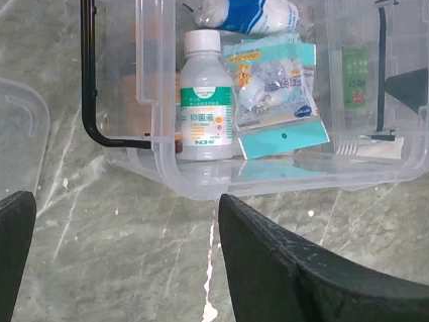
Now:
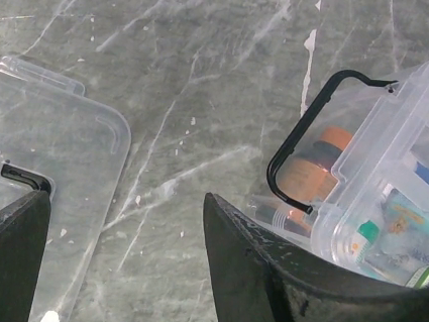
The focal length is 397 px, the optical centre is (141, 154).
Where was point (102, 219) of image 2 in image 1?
hidden
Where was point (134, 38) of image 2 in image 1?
[40, 0]
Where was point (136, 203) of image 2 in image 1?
[64, 187]
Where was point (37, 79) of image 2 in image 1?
out of view
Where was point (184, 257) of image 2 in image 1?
[121, 236]
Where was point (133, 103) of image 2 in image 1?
[47, 76]
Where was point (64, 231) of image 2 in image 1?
out of view
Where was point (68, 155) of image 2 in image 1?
out of view
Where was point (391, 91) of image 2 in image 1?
moved
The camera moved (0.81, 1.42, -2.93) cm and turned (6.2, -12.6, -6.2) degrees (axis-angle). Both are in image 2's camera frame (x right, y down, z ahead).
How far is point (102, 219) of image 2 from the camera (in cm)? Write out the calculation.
In image 1: hidden, so can't triangulate
Estimated depth: about 33.0 cm
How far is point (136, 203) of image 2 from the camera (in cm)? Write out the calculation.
In image 1: (64, 187)
Lens distortion: small
With the camera's turn undone = (64, 187) rotated by (-6.2, 12.6, 6.2) degrees = (146, 226)
Shift in y = 226 - 203 = 23 px
Pixels from centre = 226 - 154 = 72 px
Depth = (focal length * move down - pixels from centre * move ahead) / shift = (397 * 1.42 - 72 * (-2.93)) / 23 = (563.74 - (-210.96)) / 23 = 774.7 / 23 = 33.7 cm
